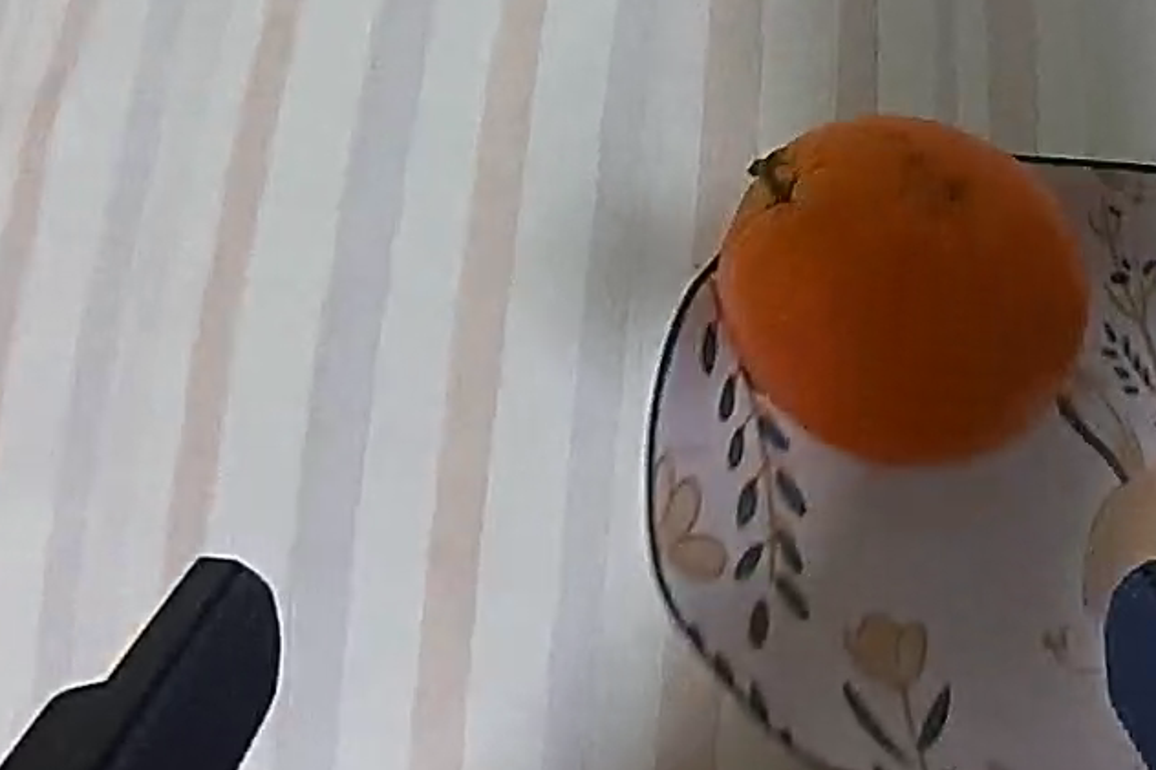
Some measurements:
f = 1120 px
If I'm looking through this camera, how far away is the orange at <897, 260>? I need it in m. The distance between the lens and the orange at <897, 260> is 0.218 m.
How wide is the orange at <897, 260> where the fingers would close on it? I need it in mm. The real-world width of the orange at <897, 260> is close to 80 mm.
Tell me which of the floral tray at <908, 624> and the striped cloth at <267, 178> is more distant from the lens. Between the floral tray at <908, 624> and the striped cloth at <267, 178>, the greater distance from the camera belongs to the striped cloth.
